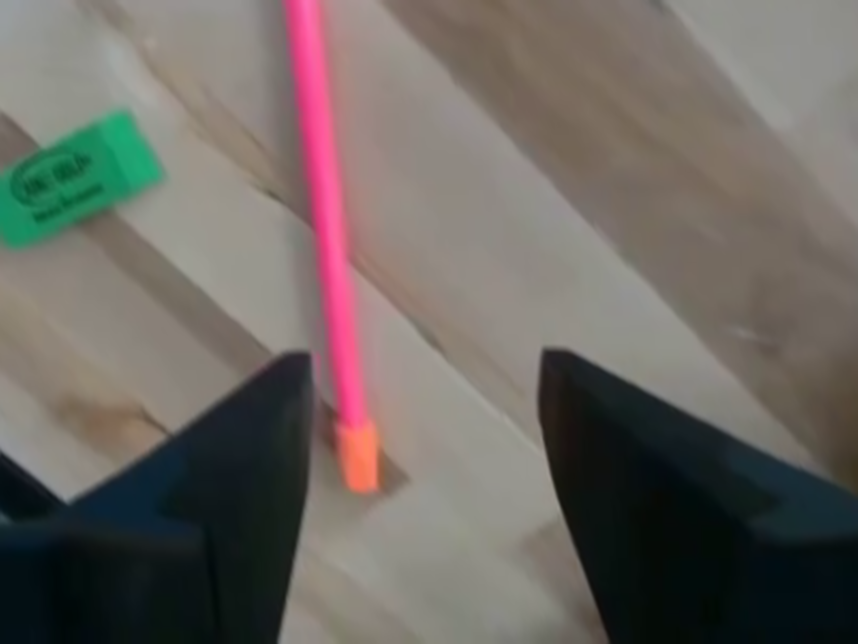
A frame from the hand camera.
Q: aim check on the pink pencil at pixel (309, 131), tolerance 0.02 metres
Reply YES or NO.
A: NO
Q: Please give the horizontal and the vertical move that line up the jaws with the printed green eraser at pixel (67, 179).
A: Left: 0.089 metres / up: 0.013 metres
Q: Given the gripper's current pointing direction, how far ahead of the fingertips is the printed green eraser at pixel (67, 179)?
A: 0.080 metres
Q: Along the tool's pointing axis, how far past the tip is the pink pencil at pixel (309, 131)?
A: 0.074 metres
